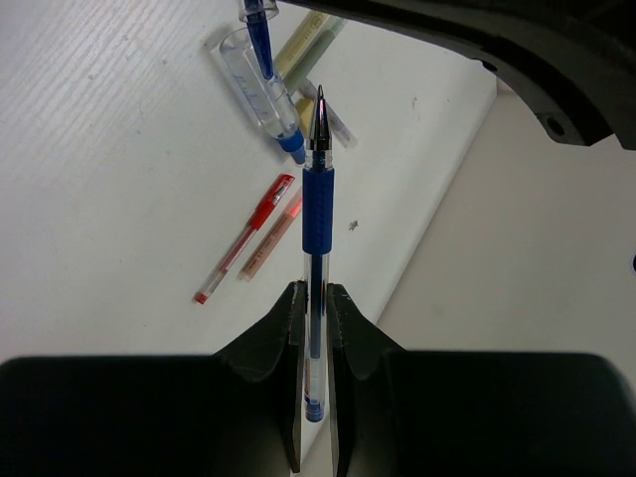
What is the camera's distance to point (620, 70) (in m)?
0.084

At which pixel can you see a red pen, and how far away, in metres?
[246, 238], 0.367 metres

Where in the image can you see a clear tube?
(260, 84)

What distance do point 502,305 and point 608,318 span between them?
14.8cm

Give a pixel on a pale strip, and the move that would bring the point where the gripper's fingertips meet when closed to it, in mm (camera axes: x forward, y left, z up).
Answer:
[303,45], offset (189, 10, 187)

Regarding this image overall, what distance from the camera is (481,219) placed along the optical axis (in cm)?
74.1

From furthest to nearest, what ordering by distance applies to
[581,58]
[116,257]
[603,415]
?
[116,257], [581,58], [603,415]

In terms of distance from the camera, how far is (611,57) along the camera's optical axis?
83 mm

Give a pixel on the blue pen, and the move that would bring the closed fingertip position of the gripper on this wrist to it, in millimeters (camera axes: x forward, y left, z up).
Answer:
(316, 214), offset (-20, -1, 28)

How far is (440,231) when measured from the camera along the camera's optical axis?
30.10 inches

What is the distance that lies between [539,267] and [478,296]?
11.1 cm

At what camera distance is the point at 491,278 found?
686mm

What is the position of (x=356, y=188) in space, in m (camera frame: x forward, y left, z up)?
(0.505, -0.053, 0.062)

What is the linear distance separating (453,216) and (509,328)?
235mm

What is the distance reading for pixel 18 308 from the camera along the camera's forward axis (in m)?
0.233

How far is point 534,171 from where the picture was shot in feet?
2.432

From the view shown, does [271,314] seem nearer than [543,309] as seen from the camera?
Yes

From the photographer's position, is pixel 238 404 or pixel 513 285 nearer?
pixel 238 404

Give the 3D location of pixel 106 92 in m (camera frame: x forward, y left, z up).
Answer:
(0.233, 0.125, 0.086)

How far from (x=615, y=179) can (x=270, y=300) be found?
644 millimetres

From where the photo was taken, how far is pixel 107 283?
0.899 feet
